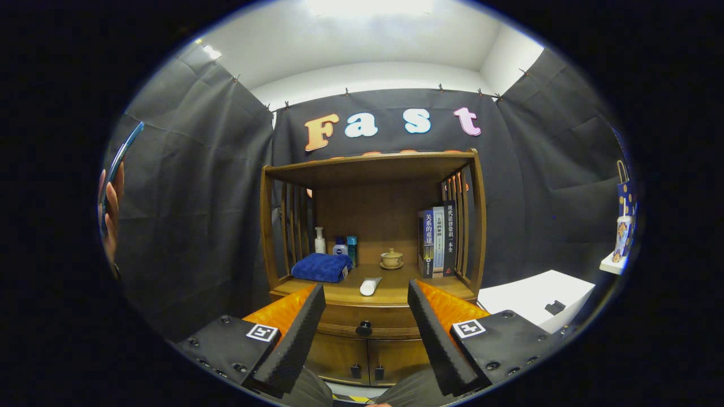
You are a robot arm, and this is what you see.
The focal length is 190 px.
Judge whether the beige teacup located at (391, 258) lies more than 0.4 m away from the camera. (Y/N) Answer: Y
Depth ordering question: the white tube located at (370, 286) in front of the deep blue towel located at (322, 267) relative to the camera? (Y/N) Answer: Y
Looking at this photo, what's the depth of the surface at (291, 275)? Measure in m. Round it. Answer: 0.62
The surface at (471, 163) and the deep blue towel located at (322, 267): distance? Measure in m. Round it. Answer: 0.62
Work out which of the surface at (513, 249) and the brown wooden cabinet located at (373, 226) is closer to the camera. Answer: brown wooden cabinet located at (373, 226)
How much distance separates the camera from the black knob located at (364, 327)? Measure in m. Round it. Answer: 0.40
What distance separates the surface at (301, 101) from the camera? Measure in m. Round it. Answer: 1.76
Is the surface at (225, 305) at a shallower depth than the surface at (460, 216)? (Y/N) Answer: N
